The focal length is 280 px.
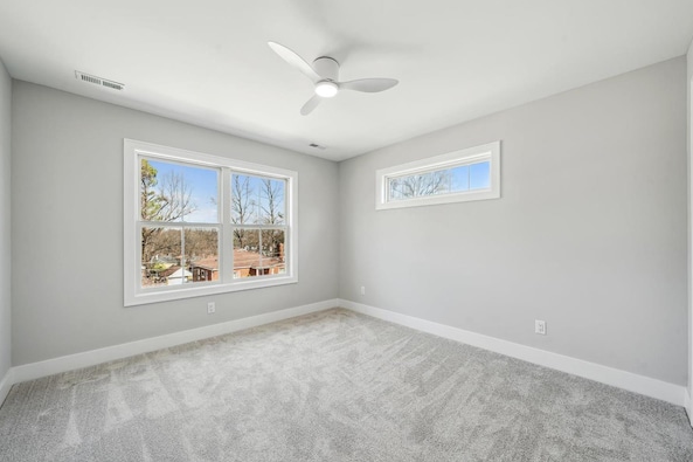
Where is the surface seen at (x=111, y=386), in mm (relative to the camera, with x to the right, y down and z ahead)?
(-1914, 1275, 2329)

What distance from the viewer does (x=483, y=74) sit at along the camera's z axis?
2.31m

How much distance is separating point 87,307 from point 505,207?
13.9ft

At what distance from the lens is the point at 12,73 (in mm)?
2397

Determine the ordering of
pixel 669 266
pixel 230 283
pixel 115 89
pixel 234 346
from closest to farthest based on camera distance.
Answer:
pixel 669 266
pixel 115 89
pixel 234 346
pixel 230 283

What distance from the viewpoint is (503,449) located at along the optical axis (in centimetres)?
156

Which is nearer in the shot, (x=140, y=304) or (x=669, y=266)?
(x=669, y=266)

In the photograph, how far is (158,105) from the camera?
2953 millimetres

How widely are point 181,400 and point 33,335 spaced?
5.12 ft

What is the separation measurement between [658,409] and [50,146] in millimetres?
5288

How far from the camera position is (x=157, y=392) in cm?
224

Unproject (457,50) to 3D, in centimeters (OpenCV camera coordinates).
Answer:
(81, -130, 204)

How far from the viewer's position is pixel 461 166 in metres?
3.37

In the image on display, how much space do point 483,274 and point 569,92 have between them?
188cm

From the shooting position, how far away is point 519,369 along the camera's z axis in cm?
250

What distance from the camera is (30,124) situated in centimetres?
254

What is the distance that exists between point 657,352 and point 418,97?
2.84 meters

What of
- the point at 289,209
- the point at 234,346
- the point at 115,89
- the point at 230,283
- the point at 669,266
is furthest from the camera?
the point at 289,209

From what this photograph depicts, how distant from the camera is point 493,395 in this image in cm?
209

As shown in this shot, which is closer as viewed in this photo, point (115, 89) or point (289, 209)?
point (115, 89)

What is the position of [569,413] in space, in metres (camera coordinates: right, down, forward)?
(1.55, 1.26, 1.86)

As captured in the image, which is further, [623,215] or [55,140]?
[55,140]

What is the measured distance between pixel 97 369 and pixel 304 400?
206 centimetres
